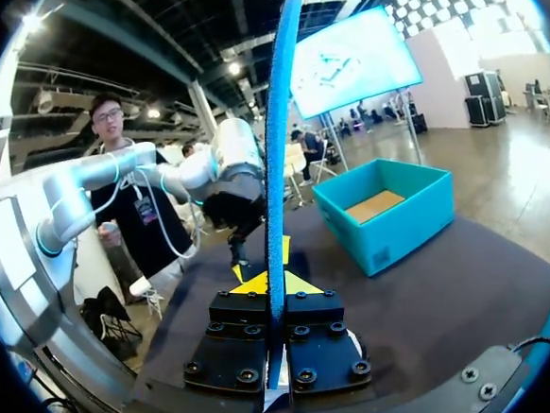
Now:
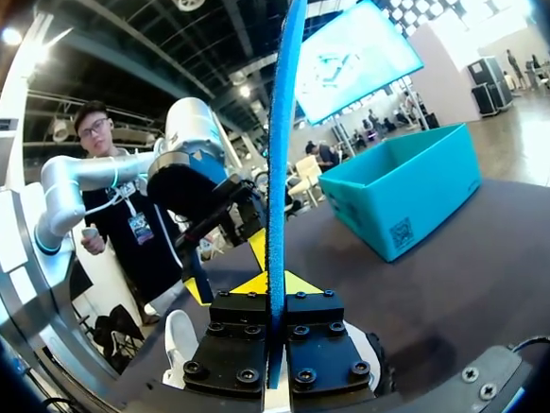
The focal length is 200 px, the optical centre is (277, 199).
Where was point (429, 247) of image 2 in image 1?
[400, 269]
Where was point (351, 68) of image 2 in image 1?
[350, 71]
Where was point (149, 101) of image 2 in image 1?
[137, 72]
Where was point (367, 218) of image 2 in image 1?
[356, 243]
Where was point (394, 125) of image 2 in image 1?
[381, 117]
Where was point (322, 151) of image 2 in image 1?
[308, 139]
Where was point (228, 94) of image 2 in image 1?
[217, 69]
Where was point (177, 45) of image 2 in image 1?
[171, 18]
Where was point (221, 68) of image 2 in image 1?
[213, 43]
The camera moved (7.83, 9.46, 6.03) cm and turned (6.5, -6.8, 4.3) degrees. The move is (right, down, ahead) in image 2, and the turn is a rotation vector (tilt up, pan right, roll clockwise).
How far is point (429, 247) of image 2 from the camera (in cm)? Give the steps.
In image 1: (400, 269)
Lens distortion: too large to triangulate
Depth ≈ 25.2 cm
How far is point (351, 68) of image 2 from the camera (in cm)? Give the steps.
In image 1: (350, 71)
Lens distortion: too large to triangulate
Depth ≈ 112.6 cm
